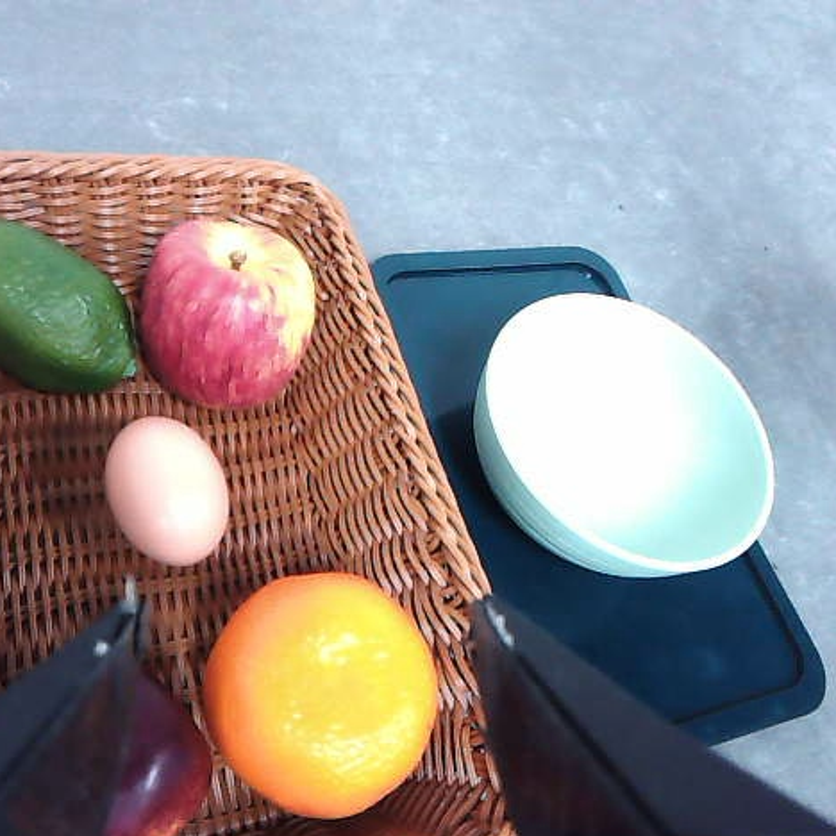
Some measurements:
Is it a mistake to try to cover the bowl seen at <624, 445> with a cloth cut exactly to the outline of the orange seen at <318, 692>?

yes

With x counting up from the image's left edge, would assigning the pale egg seen at <168, 495>'s x to the orange seen at <318, 692> by mistake give an x that is too large or too small?

too small

Viewing this image upside down (turned, not mirrored), which side of the orange seen at <318, 692> is the pale egg seen at <168, 495> on, right or left?

right

Which side should I shove the bowl seen at <624, 445> from, left or right, so it slides out of the frame across the more distant side edge?

right

In a smallest-to-largest lineup, would putting the bowl seen at <624, 445> after the pale egg seen at <168, 495> be a mistake?

no

